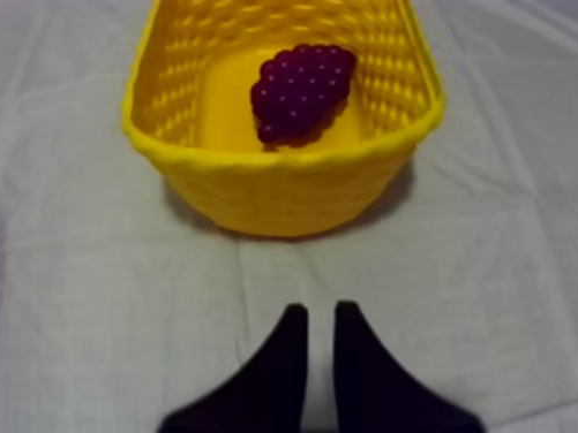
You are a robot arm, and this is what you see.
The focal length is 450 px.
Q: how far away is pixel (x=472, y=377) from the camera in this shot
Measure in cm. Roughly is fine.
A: 25 cm.
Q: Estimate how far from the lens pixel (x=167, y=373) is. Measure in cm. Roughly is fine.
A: 26 cm.
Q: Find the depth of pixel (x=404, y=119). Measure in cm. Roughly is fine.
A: 28 cm.
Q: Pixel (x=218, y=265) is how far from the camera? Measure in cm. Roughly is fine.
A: 30 cm.
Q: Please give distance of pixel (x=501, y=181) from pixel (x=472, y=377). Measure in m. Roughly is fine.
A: 0.16 m.
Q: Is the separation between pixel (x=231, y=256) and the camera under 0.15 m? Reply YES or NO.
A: NO.
